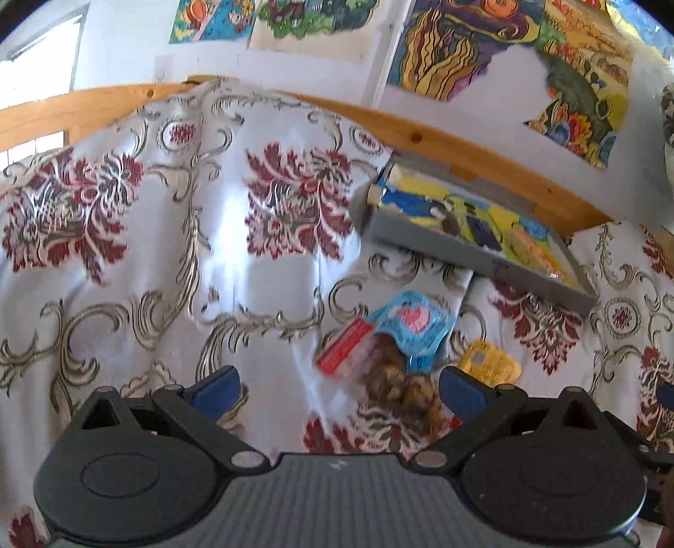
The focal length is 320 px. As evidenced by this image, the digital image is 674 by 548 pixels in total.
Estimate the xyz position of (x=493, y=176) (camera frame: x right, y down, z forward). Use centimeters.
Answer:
(28.7, -21.6, 50.5)

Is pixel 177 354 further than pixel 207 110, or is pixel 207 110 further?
pixel 207 110

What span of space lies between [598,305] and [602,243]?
15.1 centimetres

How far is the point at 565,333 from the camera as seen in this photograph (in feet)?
1.030

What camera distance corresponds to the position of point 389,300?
1.089 feet

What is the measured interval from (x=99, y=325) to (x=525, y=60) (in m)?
0.771

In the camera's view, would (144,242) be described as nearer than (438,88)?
Yes

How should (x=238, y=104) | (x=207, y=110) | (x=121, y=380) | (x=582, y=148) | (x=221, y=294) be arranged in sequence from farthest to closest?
(x=582, y=148) > (x=238, y=104) > (x=207, y=110) > (x=221, y=294) > (x=121, y=380)

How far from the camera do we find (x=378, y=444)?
0.729 feet

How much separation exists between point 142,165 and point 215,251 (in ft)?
0.524

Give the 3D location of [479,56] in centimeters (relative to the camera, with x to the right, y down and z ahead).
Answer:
(27.3, -46.2, 43.6)

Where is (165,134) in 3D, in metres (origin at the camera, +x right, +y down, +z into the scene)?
(-0.211, -0.191, 0.299)

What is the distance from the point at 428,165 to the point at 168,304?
489 mm

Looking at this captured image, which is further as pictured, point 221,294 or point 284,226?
point 284,226

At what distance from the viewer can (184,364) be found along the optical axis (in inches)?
7.51

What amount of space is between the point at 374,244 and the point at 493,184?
31.3 cm

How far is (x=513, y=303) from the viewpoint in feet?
1.119

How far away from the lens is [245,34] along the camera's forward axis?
481 millimetres

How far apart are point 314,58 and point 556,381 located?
2.251ft

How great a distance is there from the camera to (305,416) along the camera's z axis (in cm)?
20.8

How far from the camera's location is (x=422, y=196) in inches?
19.45

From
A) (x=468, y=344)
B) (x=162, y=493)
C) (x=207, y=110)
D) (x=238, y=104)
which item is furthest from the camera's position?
(x=238, y=104)

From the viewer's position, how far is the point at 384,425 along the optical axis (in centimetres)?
23.6
